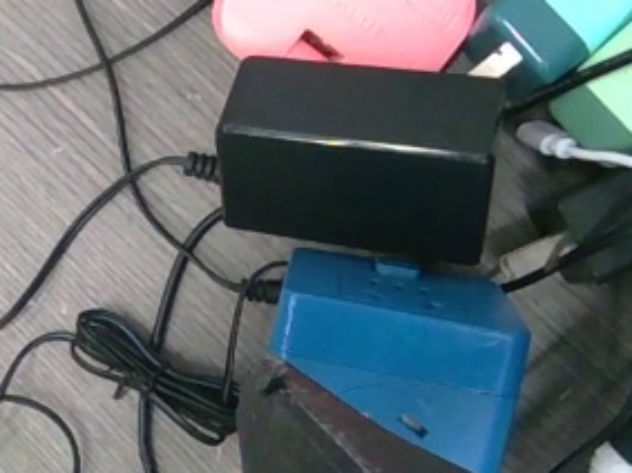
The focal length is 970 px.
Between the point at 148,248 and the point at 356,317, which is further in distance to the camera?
the point at 148,248

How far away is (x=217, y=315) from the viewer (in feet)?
1.017

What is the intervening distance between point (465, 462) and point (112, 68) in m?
0.162

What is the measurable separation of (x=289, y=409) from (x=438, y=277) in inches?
6.78

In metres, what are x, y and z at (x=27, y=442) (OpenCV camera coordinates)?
(-0.094, 0.069, 0.308)

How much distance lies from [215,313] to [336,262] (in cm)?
4.6

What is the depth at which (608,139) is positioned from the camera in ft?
0.912

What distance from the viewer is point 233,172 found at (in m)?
0.269

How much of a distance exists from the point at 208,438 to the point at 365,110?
0.366 ft

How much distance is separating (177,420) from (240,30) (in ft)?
0.389

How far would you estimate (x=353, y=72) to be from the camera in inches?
10.36

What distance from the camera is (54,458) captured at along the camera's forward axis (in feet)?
1.010

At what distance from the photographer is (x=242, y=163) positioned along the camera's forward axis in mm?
265

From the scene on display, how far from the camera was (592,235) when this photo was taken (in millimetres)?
277

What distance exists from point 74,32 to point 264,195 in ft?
0.314

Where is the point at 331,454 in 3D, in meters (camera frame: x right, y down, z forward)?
(0.001, 0.023, 0.105)

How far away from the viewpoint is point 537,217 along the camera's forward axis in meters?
0.311

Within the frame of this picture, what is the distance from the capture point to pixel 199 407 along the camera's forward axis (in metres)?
0.303

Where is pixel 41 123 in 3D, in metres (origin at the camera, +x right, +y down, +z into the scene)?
(-0.091, -0.038, 0.312)
